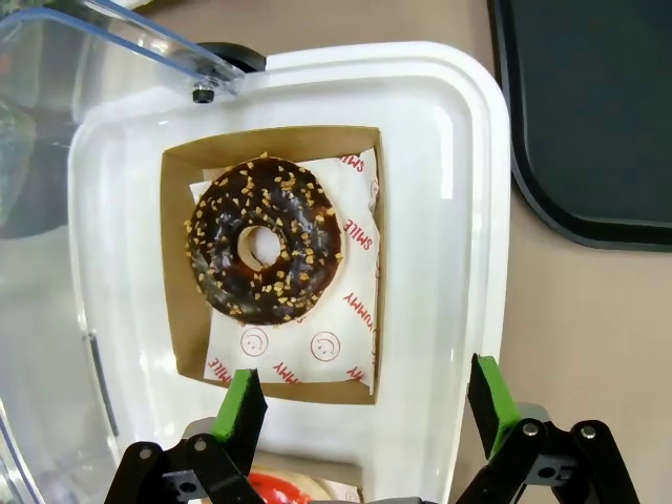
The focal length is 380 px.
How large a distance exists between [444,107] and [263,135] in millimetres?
99

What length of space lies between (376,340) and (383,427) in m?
0.070

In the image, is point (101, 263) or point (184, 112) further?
point (101, 263)

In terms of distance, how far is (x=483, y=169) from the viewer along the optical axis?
17.8cm

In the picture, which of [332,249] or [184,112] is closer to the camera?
[332,249]

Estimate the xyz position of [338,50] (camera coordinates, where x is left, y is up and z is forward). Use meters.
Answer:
(-0.002, 0.110, 0.183)

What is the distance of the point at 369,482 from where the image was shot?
23.7 centimetres

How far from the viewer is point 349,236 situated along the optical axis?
210mm

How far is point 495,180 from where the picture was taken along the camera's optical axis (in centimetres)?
17.5

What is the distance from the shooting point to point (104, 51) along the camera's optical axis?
0.249 m

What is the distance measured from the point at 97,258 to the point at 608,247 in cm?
36.1

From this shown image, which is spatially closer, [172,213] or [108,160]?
[172,213]

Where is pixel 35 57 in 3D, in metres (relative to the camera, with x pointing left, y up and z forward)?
(0.302, 0.202, 0.255)

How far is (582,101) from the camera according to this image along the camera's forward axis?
0.571ft

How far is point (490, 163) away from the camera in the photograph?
17.5cm

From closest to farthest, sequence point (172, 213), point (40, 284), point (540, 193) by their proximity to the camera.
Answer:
1. point (540, 193)
2. point (172, 213)
3. point (40, 284)

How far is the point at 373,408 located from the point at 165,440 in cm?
19.1

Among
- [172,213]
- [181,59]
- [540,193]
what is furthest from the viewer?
[172,213]

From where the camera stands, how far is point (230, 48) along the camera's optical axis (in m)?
0.164

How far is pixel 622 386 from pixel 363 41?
273 millimetres

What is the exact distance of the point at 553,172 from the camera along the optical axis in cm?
18.5

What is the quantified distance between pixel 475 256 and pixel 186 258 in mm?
167

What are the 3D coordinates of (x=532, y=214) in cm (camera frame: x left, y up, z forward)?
(-11.0, 2.4, 19.2)
